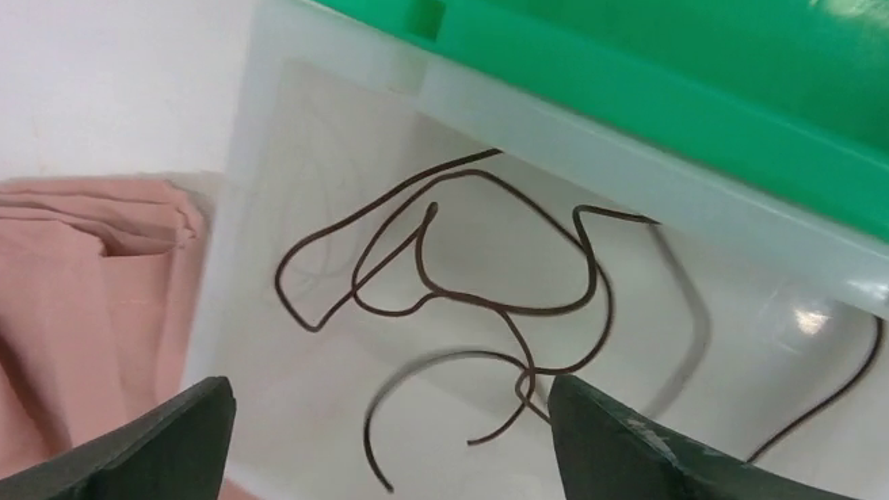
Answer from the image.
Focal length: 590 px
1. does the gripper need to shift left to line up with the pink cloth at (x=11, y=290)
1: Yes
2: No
1
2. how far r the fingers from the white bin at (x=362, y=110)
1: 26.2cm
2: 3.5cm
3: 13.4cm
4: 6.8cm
4
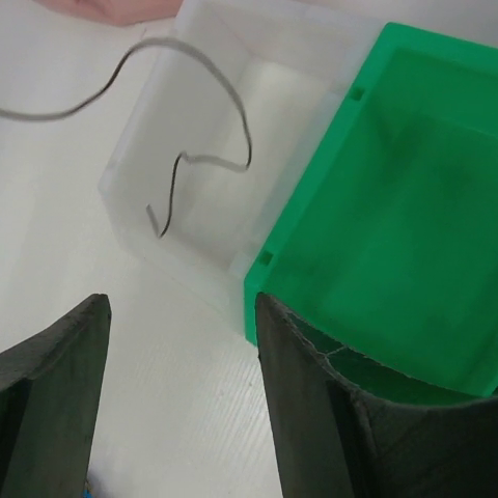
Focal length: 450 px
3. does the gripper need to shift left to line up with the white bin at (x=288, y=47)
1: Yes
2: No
2
